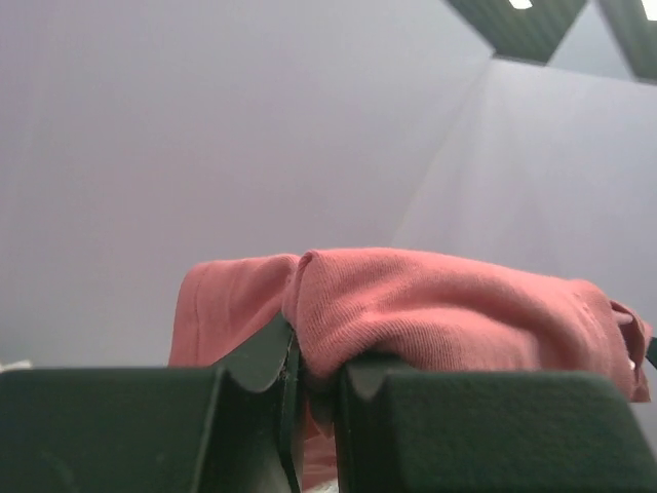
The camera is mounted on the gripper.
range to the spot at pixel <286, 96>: 75 centimetres.
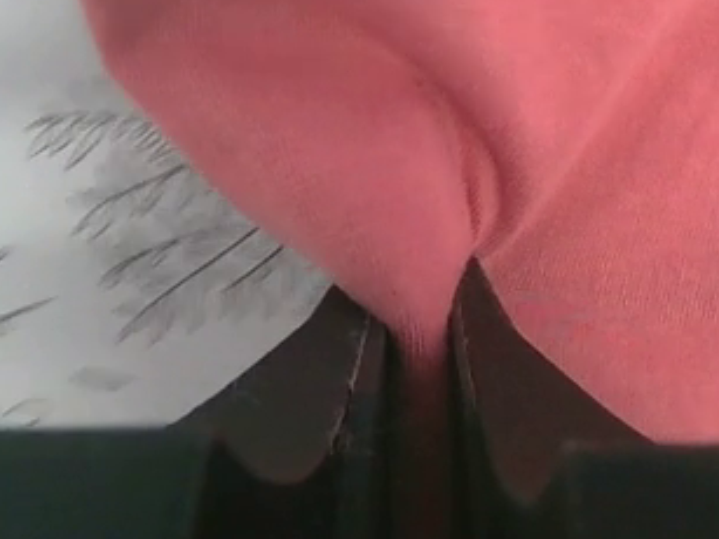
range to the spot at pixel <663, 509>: 3 centimetres.
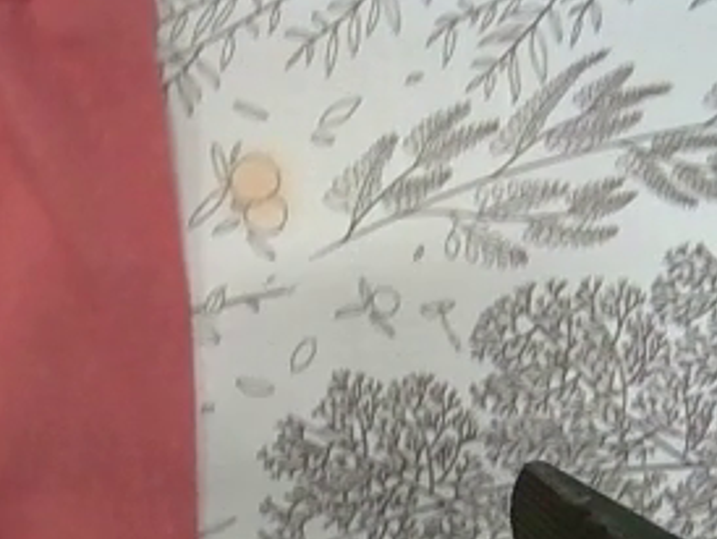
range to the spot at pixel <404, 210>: 21 centimetres.
